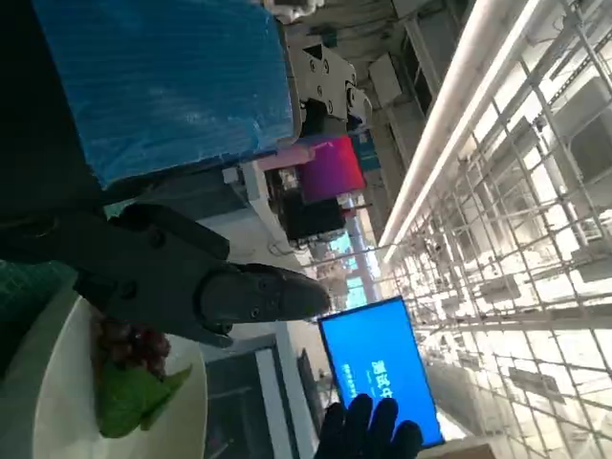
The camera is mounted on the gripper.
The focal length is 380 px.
Query: Compute the depth difference, pixel 439,323 minus pixel 111,433.
(A) 17.0 ft (B) 35.9 ft
Result: A
Query: I need to know which of pixel 244,254 and pixel 278,402 is farther from the camera.
(A) pixel 244,254 (B) pixel 278,402
Result: A
Query: how far apart pixel 290,404 and pixel 327,30
(A) 16.0 ft (B) 2.9 ft (C) 5.1 ft (D) 9.0 ft
Result: A
Query: Camera distance of pixel 290,404?
(A) 4.3 ft (B) 2.5 ft
Result: A
